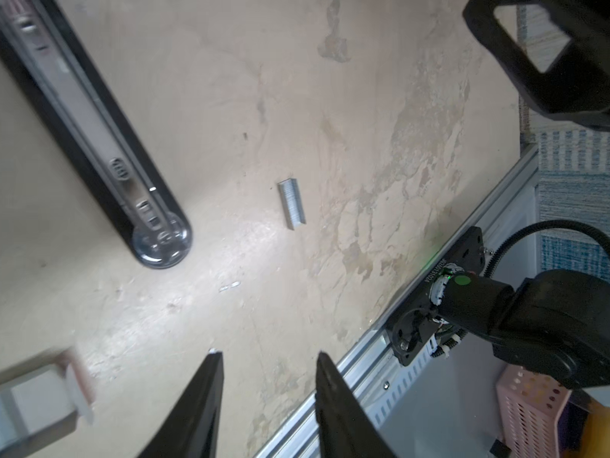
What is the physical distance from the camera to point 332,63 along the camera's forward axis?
20.5 centimetres

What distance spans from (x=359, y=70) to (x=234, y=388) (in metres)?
0.266

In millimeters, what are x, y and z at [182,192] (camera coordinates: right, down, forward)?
(-78, -21, 152)

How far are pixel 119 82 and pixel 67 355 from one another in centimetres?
14.6

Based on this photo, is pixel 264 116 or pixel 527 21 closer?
pixel 264 116

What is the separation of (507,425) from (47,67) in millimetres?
826

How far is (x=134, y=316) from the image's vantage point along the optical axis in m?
0.147

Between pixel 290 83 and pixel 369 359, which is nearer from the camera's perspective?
pixel 290 83

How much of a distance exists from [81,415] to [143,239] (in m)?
0.105

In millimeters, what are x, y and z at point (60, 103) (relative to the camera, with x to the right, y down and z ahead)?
(-103, -50, 93)

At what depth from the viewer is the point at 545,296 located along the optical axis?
268 millimetres

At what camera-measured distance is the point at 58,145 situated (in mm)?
111

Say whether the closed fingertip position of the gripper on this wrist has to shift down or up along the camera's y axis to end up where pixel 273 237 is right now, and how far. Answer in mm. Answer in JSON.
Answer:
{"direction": "up", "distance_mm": 42}

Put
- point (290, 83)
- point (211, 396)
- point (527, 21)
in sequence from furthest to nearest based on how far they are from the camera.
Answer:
point (527, 21) > point (290, 83) > point (211, 396)

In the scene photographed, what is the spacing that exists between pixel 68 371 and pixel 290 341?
0.156 metres

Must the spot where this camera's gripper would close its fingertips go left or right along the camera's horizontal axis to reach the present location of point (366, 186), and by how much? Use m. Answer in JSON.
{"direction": "right", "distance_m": 0.072}

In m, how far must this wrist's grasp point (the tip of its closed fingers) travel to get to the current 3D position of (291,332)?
0.137

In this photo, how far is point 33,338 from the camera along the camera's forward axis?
118 millimetres

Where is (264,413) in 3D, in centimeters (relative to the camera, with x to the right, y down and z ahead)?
(-3.7, 15.0, 22.4)

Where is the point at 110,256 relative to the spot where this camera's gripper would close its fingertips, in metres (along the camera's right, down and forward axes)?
(-0.098, -0.033, 0.039)

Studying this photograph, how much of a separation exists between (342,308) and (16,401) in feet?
0.770

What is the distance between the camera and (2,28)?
0.078m

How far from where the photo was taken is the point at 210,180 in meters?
0.162

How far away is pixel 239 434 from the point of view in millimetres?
212

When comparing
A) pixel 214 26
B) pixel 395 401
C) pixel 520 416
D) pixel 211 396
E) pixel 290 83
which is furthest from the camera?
pixel 520 416

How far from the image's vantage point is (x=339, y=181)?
231 millimetres

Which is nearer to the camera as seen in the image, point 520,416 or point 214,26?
point 214,26
